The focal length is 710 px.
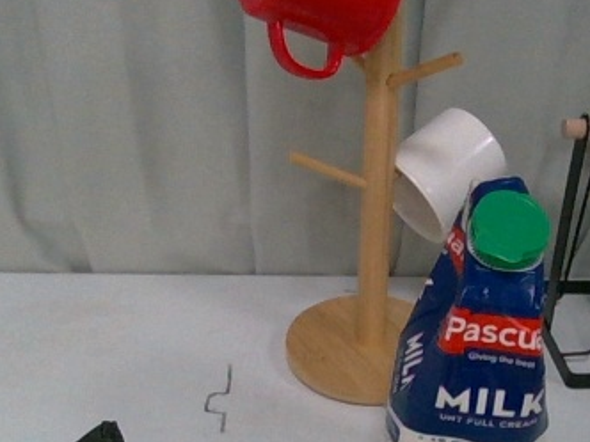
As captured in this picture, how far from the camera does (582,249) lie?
0.584 m

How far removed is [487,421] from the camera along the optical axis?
0.943 feet

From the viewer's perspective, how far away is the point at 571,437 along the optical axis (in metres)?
0.451

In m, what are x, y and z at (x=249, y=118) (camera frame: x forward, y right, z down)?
(0.538, -0.033, -0.076)

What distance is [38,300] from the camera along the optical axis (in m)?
0.608

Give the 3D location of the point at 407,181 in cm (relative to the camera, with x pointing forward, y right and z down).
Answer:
(47.2, 7.5, -2.6)

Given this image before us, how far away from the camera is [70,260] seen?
0.641 metres

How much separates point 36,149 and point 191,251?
14.8cm

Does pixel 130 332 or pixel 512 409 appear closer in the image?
pixel 512 409

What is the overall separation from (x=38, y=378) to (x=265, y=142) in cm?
24.1

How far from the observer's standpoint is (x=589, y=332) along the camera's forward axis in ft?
1.809

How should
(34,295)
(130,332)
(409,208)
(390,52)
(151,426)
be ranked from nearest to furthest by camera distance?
1. (390,52)
2. (151,426)
3. (409,208)
4. (130,332)
5. (34,295)

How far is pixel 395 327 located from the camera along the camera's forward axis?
0.542 meters

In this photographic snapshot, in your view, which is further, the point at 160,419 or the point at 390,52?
the point at 160,419

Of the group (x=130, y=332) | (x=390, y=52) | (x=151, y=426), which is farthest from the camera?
(x=130, y=332)

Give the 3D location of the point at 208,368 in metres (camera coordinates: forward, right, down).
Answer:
(0.525, -0.064, 0.110)

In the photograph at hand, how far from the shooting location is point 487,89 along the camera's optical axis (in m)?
0.524

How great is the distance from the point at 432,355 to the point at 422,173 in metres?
0.198

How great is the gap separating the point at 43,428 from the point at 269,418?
15.0 cm

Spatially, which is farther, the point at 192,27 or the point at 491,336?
the point at 192,27

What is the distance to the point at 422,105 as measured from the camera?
53.0 centimetres

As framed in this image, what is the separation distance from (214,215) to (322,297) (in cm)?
11.4

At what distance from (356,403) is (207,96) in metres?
0.251
